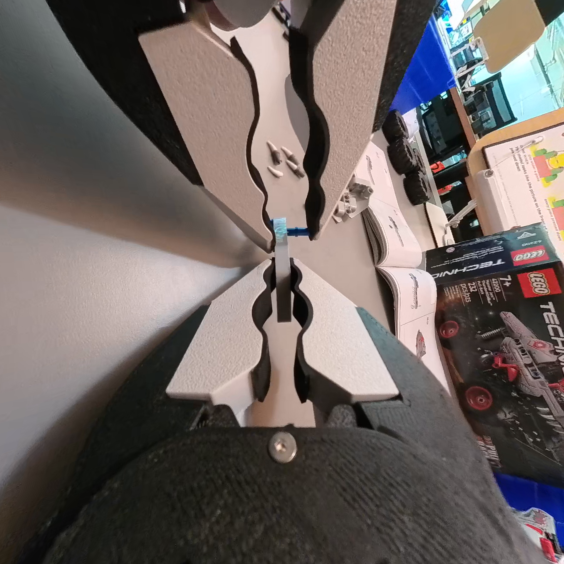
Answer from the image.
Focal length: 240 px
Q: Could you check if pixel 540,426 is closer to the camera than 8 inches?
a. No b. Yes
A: a
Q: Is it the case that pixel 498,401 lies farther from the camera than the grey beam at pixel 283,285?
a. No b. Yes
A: b
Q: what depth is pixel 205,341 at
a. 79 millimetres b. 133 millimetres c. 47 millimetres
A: a
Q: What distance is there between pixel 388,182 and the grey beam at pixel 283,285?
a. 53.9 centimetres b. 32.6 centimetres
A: b
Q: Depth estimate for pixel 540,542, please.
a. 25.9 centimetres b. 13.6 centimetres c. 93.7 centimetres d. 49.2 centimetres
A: b
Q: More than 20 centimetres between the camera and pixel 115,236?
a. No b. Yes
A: a
